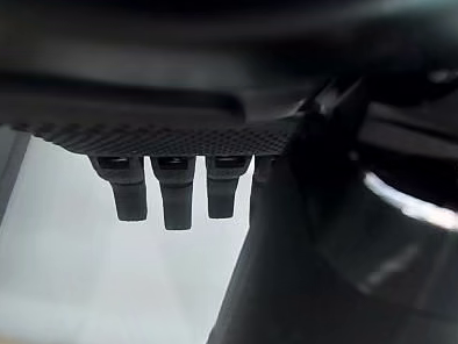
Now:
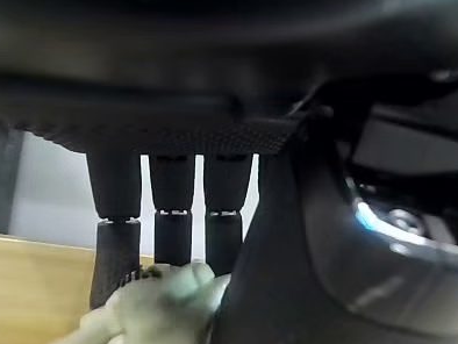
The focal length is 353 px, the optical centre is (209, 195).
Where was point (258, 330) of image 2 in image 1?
on the gripper
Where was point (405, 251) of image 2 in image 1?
moved
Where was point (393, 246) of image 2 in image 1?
moved
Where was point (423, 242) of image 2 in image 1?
moved
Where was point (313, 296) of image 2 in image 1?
on the gripper
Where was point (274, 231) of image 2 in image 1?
on the gripper
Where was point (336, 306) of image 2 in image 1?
on the gripper
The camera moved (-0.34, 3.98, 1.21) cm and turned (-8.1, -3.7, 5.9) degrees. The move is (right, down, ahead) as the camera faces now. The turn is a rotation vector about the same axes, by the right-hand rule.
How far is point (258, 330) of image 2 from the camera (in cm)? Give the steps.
In image 1: it moves with the camera, so can't triangulate
Depth ≈ 6.9 cm
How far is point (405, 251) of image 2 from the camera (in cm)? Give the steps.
In image 1: it moved, so can't triangulate
Depth ≈ 4.8 cm
